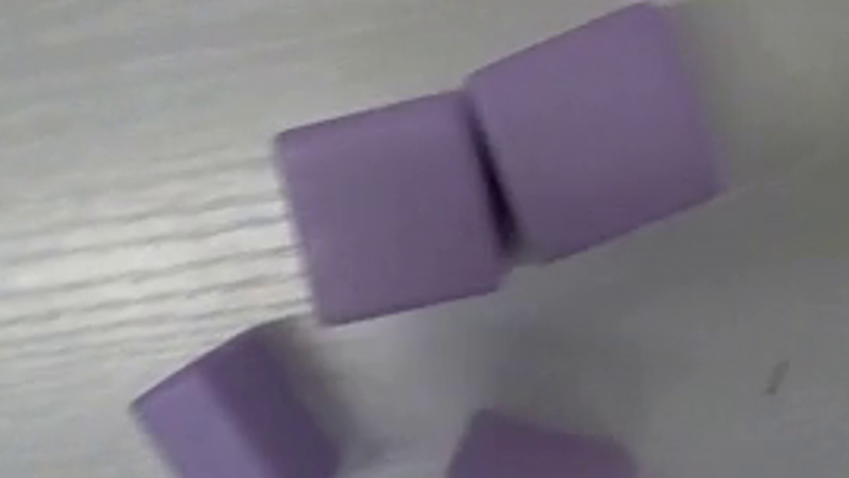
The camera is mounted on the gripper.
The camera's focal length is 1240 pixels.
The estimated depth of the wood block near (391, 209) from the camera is 18.2 centimetres.
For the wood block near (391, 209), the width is 2.9 centimetres.
